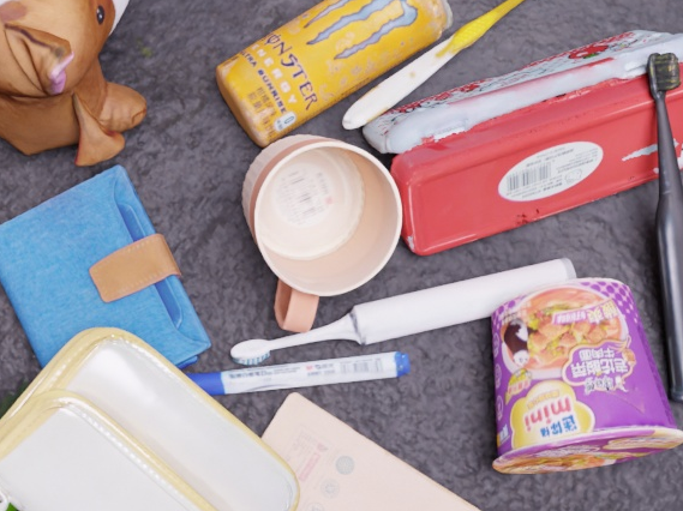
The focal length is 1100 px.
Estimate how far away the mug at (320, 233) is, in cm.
65.3
